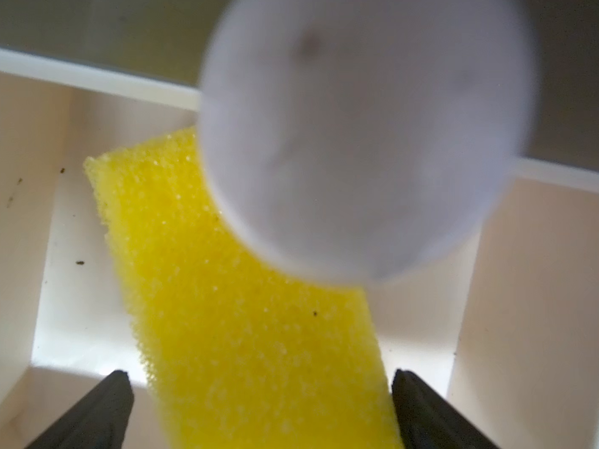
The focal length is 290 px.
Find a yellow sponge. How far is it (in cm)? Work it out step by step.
Position in the image: (259, 346)
Endpoints: (141, 350), (348, 289)
Apparent size = sqrt((348 - 141)^2 + (350 - 289)^2) = 216 px
Actual size: about 6.0 cm
Depth = focal length * actual size / apparent size = 290 * 6.0 / 216 = 8.1 cm
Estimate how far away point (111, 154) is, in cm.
7.8
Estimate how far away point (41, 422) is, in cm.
12.4
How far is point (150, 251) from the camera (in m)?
0.08
